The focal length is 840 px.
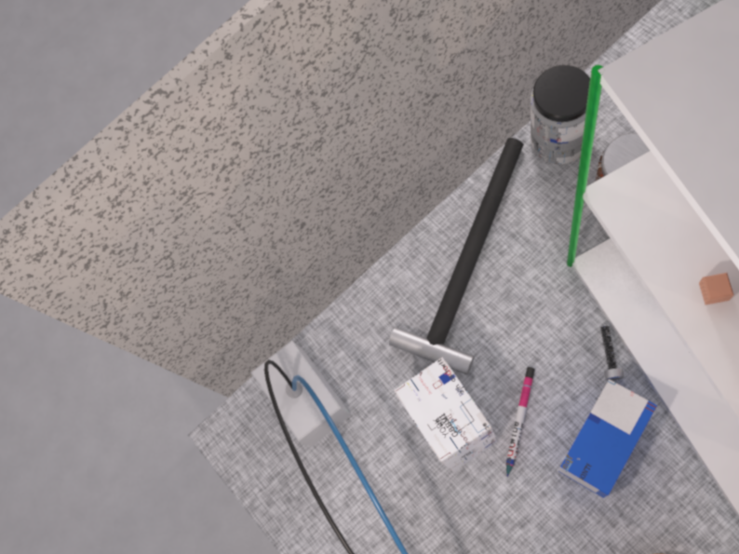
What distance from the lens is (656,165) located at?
86.5 centimetres

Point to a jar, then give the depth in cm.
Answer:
(558,114), 102.6 cm

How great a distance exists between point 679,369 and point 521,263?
239 mm

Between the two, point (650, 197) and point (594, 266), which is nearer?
point (650, 197)

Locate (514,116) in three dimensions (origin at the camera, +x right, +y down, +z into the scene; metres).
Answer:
(0.289, -0.320, 1.670)

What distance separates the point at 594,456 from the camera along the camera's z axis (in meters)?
0.960

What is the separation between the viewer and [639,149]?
3.384 ft

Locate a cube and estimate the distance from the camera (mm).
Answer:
(716, 289), 794 mm

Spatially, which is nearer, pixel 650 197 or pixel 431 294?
pixel 650 197

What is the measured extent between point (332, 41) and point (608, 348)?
0.521 m

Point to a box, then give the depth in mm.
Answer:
(446, 415), 923 mm

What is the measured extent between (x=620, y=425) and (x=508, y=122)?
85.3 centimetres

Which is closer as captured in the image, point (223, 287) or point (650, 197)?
point (650, 197)

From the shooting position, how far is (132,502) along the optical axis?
1.782 metres

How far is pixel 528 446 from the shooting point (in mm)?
1049

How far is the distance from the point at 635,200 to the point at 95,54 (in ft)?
5.550

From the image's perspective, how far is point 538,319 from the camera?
1.093m

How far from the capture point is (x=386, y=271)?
1.151 meters

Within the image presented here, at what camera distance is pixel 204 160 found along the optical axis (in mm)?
1053

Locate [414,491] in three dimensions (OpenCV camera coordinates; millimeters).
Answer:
(57, 271, 1058)
